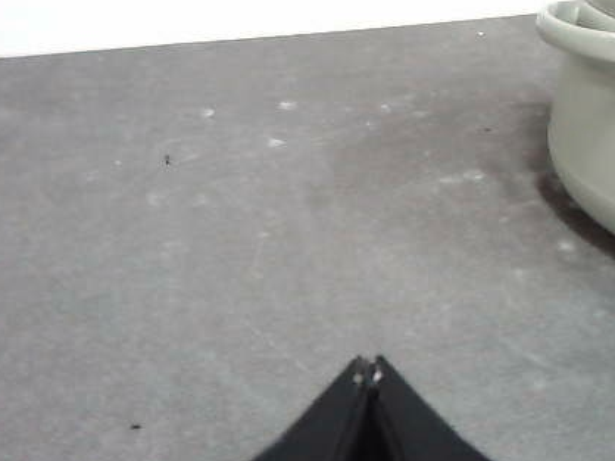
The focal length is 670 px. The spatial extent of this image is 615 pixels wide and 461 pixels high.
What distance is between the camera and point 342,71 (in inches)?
24.17

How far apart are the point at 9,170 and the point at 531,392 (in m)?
0.38

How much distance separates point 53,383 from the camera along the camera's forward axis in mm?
297

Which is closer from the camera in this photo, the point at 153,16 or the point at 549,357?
the point at 549,357

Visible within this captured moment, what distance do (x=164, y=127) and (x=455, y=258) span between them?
0.896 feet

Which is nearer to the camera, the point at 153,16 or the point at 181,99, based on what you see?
the point at 181,99

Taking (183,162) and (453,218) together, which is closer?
(453,218)

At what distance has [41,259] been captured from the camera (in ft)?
1.24

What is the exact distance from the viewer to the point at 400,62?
24.78 inches

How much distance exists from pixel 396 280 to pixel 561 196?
13.4 cm

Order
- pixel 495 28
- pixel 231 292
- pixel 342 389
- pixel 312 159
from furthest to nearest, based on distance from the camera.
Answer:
pixel 495 28, pixel 312 159, pixel 231 292, pixel 342 389

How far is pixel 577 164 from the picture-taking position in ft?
1.13

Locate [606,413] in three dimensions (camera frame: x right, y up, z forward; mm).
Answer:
(120, -73, 258)

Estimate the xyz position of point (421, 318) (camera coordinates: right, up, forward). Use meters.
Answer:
(0.054, -0.042, 0.315)

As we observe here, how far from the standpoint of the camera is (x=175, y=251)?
37.8cm

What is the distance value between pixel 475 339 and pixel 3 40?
592mm

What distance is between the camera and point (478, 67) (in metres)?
0.61

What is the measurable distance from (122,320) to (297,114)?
0.855ft

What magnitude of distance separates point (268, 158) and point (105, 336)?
0.631 feet

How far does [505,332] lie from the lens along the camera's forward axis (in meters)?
0.30

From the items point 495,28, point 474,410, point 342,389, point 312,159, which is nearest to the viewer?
point 342,389

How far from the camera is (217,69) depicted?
63.5cm

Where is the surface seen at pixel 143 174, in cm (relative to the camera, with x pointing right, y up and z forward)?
(-10.9, 3.7, 46.0)
